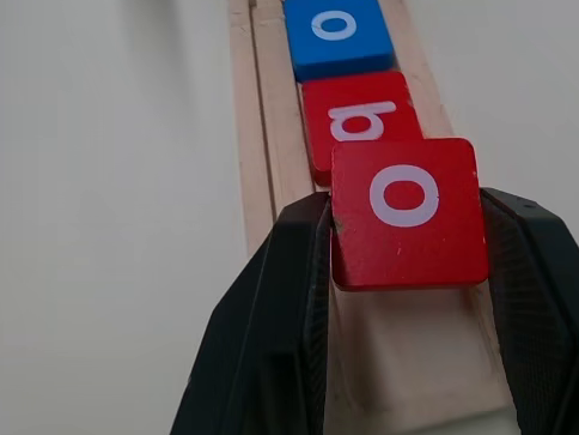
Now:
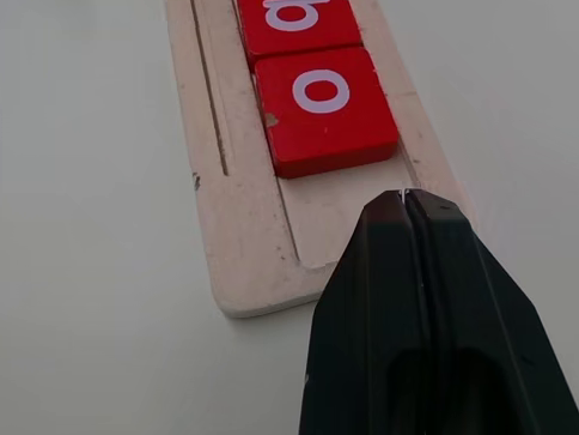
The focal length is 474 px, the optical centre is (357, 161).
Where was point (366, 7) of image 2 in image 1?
[433, 111]
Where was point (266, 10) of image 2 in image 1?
[331, 120]
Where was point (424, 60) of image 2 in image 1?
[491, 166]
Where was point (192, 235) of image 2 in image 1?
hidden
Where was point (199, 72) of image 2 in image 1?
[263, 183]
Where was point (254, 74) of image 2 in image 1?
[316, 188]
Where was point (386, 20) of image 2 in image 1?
[453, 122]
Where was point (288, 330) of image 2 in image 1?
out of view
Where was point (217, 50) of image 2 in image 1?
[282, 160]
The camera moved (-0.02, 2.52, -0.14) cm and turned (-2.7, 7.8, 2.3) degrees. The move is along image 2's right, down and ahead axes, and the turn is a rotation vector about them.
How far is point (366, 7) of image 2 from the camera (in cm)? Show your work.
Same point in image 1: (433, 111)
Lens distortion: small
With the camera's turn undone = (433, 111) rotated by (2.7, -7.8, -2.3) degrees = (366, 87)
Parallax in y = 87 − 7 = 80 px
Pixels from centre = 87 − 161 = -74 px
Depth = (focal length × move down − pixels from centre × move ahead) ÷ parallax = (474 × 2.52 − (-74) × (-0.14)) ÷ 80 = (1194.48 − 10.36) ÷ 80 = 1184.12 ÷ 80 = 14.8 cm
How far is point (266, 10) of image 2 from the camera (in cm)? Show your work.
Same point in image 1: (331, 120)
Lens distortion: small
With the camera's turn undone = (331, 120) rotated by (2.7, -7.8, -2.3) degrees = (263, 99)
Parallax in y = 99 − 10 = 89 px
Pixels from centre = 99 − 161 = -62 px
Depth = (focal length × move down − pixels from centre × move ahead) ÷ parallax = (474 × 2.52 − (-62) × (-0.14)) ÷ 89 = (1194.48 − 8.68) ÷ 89 = 1185.8 ÷ 89 = 13.3 cm
